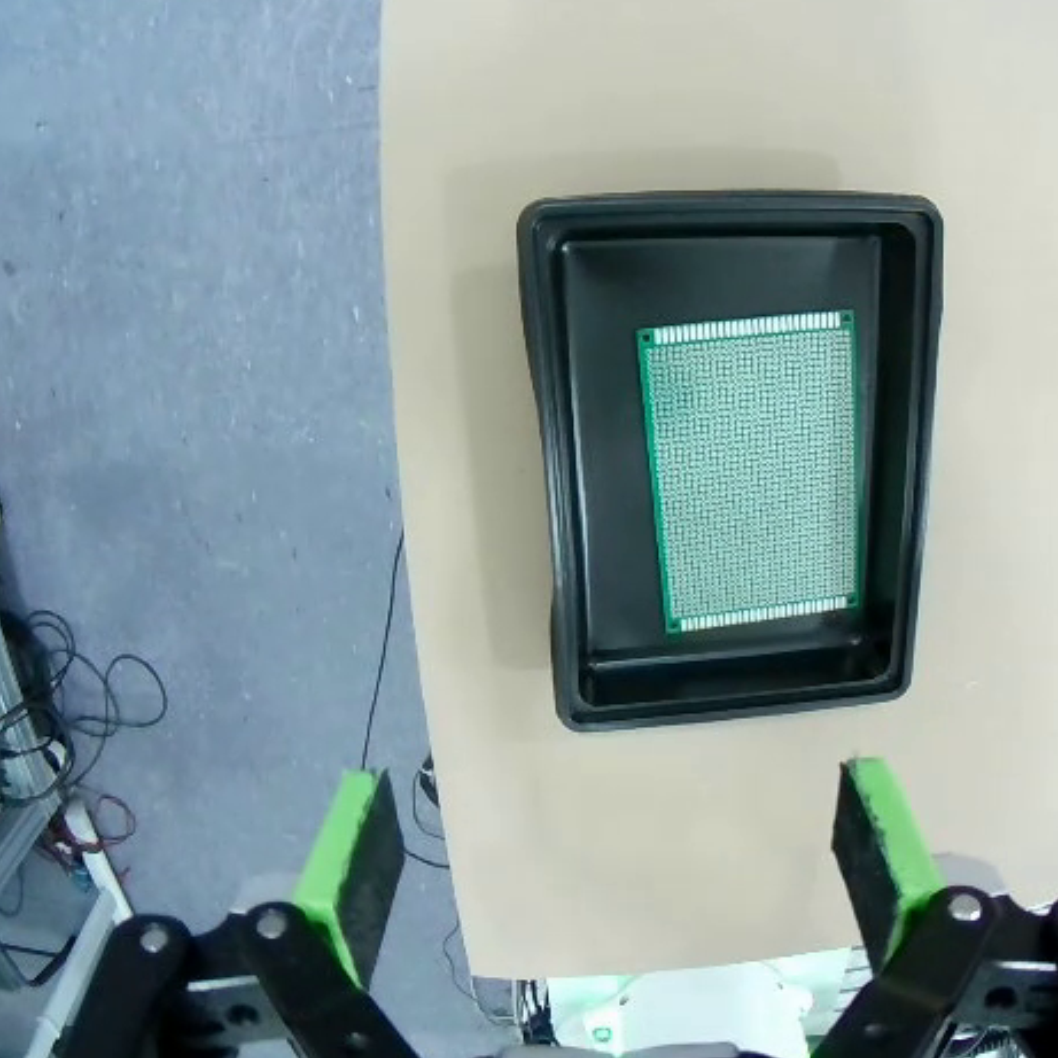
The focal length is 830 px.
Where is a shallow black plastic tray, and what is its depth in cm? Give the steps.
Location: (613, 265)
Endpoints: (546, 464), (927, 448)
Apparent size = √((927 − 546)² + (464 − 448)²) = 381 px
Real size ≈ 13.2 cm
Depth = focal length × real size / apparent size = 830 × 13.2 / 381 = 28.8 cm
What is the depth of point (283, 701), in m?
1.304
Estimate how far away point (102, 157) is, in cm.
96.8
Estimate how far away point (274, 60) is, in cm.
95.5
